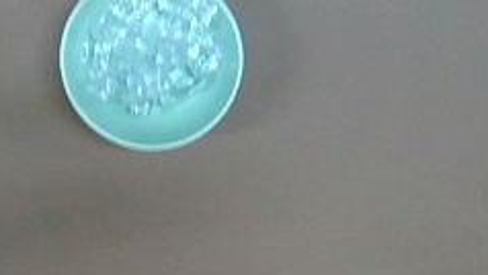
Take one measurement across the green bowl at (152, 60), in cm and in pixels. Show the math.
Physical span ≈ 13.8 cm
Edges: (58, 59), (245, 59)
Apparent span = 245 - 58 = 187 px
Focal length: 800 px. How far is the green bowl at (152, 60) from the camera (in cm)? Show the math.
Depth = focal length · physical span / apparent span = 800 · 13.8 / 187 = 59.0 cm
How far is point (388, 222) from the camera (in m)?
0.65
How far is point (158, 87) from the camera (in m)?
0.60
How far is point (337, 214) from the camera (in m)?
0.65
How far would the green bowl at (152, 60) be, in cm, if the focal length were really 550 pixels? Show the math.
Depth = focal length · physical span / apparent span = 550 · 13.8 / 187 = 40.6 cm
